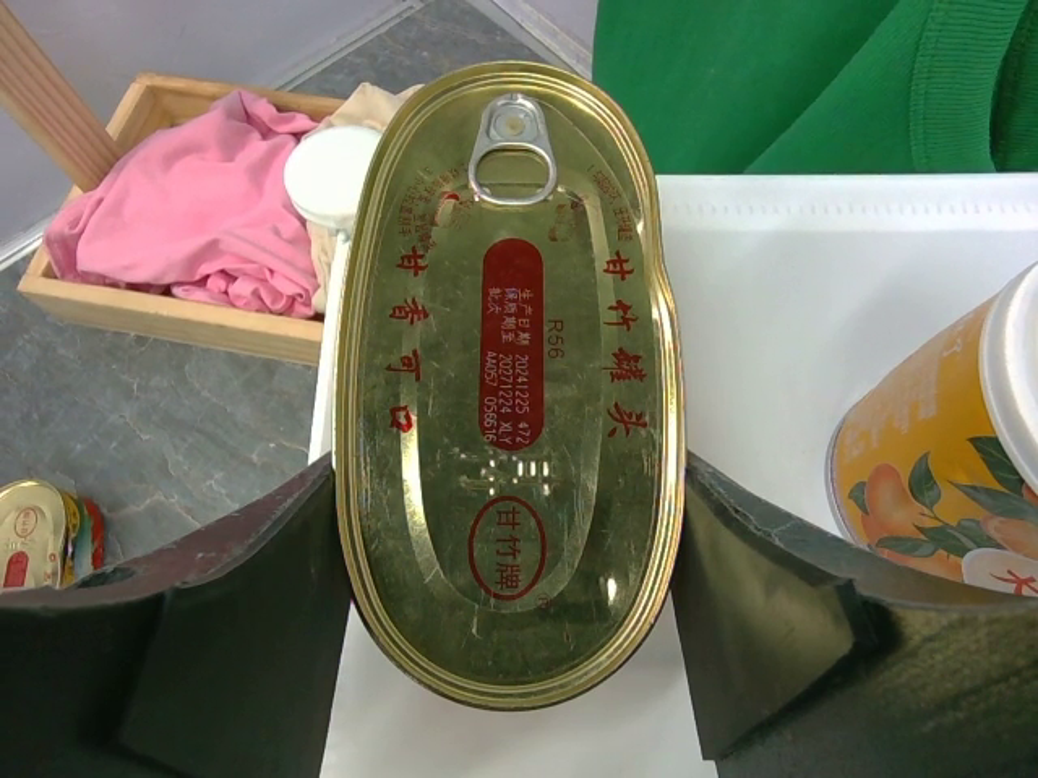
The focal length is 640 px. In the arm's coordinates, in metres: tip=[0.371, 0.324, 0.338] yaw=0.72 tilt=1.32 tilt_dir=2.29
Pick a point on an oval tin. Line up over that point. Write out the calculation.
Oval tin: pixel (510, 414)
Where the gripper would land: (511, 462)
Offset right in the picture: about 0.000 m
Offset up in the picture: about 0.001 m
Picture right, in the arm's axes = (cos(yaw), sin(yaw)) = (cos(0.72), sin(0.72)) = (0.752, 0.659)
Picture up, in the arm's axes = (-sin(yaw), cos(yaw)) = (-0.659, 0.752)
Move = offset right * picture right + offset up * picture up = 0.000 * (0.752, 0.659) + 0.001 * (-0.659, 0.752) = (-0.001, 0.001) m
Target = tip + move = (0.371, 0.324) + (-0.001, 0.001) = (0.370, 0.325) m
Length of the move = sqrt((-0.001)^2 + 0.001^2) = 0.001 m
Already lined up (within 0.02 m)? 0.001 < 0.02, so yes
